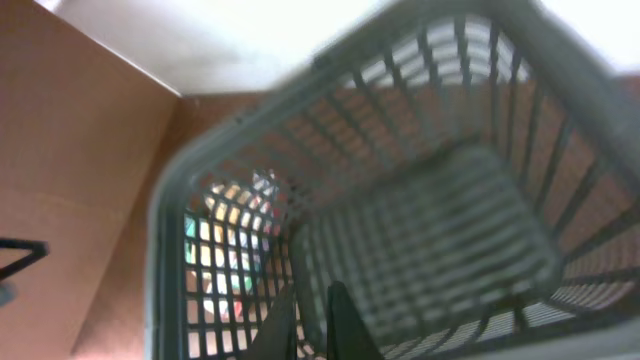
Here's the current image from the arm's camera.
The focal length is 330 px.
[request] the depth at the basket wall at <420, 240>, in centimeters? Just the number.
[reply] 46.8
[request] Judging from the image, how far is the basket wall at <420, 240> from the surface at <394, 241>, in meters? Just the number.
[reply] 0.039
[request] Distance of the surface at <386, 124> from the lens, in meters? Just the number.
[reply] 0.434
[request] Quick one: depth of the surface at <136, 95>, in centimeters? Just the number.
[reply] 94.2
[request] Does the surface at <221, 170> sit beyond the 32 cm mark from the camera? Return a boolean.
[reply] True
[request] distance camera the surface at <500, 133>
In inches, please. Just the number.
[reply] 15.2
